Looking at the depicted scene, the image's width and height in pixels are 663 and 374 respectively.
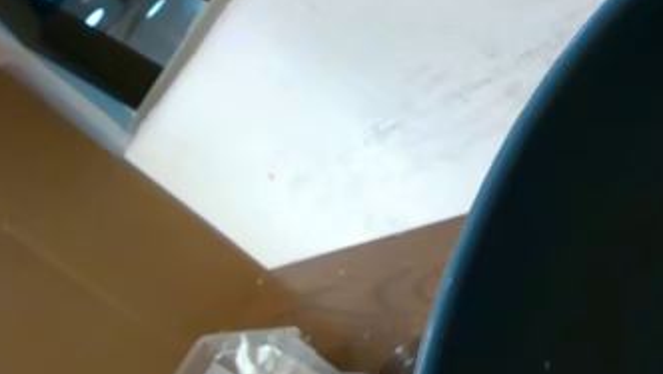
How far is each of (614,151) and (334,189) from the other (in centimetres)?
80.0

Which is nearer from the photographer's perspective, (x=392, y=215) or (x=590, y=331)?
(x=590, y=331)

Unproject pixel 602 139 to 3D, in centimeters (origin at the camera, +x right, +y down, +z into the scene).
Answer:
(4.6, -0.8, 10.6)

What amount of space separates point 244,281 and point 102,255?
26.9cm

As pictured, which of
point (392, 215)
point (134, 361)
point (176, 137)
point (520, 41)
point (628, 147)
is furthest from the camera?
point (134, 361)

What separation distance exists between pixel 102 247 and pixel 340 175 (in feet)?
1.788

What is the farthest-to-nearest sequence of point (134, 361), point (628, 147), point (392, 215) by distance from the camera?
1. point (134, 361)
2. point (392, 215)
3. point (628, 147)

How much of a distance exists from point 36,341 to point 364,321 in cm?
62.4

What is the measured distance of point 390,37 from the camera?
60.8cm

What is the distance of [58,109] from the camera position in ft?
3.975

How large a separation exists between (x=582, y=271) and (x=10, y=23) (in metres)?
1.265

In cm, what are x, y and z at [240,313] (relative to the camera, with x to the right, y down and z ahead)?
(-17.6, 24.8, 128.5)

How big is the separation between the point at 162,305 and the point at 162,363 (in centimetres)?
10.5

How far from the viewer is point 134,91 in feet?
3.685

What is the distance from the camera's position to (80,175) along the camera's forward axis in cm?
120.2

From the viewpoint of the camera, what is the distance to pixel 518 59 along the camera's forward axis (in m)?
0.538

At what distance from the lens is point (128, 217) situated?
4.017 ft

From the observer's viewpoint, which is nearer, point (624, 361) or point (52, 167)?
point (624, 361)

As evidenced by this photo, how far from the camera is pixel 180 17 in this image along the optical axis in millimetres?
869

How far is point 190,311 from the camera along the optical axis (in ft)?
4.075

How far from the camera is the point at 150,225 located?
1240mm

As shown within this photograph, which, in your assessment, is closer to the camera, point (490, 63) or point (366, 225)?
point (490, 63)

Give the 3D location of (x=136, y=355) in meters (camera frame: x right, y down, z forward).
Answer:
(-0.345, 0.301, 1.175)
